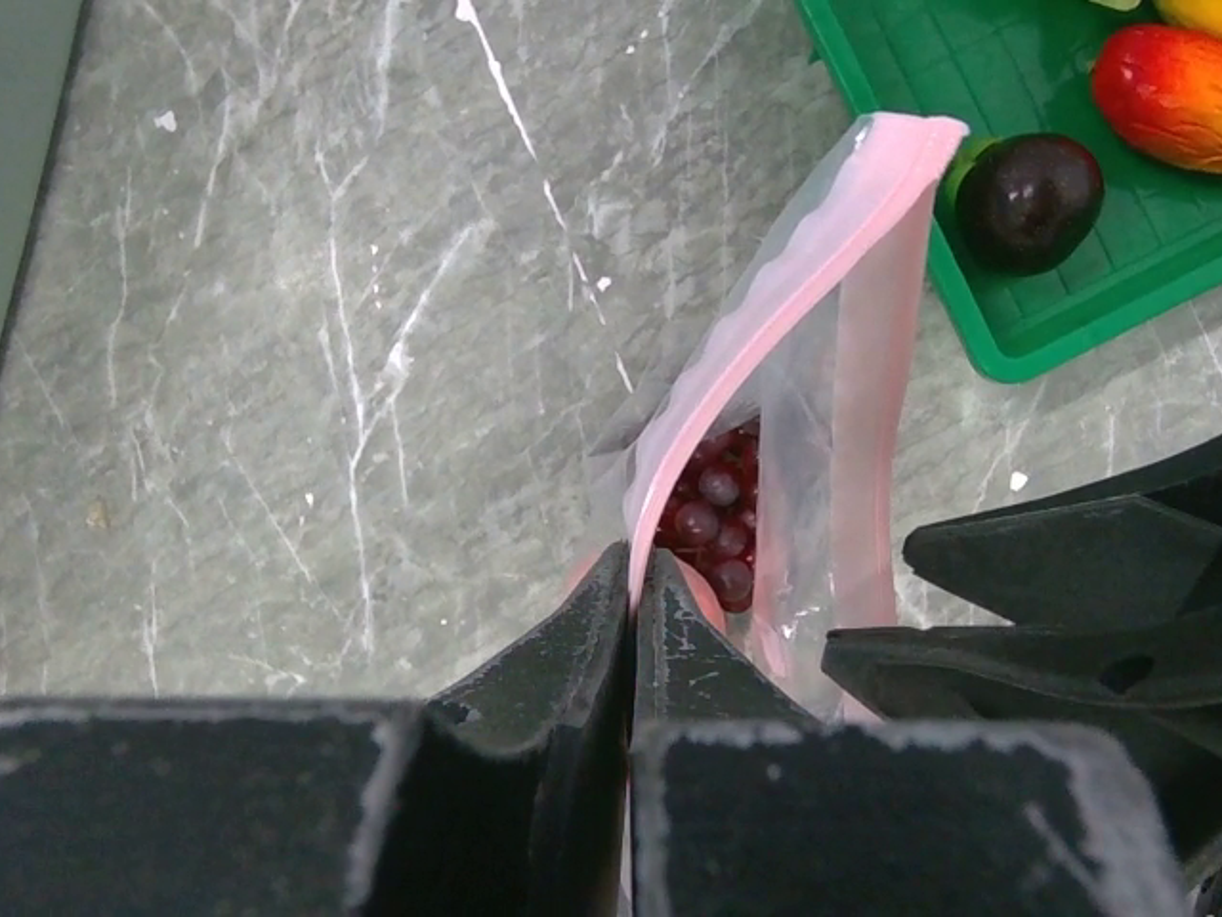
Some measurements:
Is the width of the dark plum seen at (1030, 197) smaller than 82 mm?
yes
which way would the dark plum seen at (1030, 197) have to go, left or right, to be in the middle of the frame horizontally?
left
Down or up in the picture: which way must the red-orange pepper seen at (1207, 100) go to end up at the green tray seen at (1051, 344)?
down
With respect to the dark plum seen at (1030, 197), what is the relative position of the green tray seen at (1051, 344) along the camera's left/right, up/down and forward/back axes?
right by 11 mm, down by 65 mm and forward by 4 mm
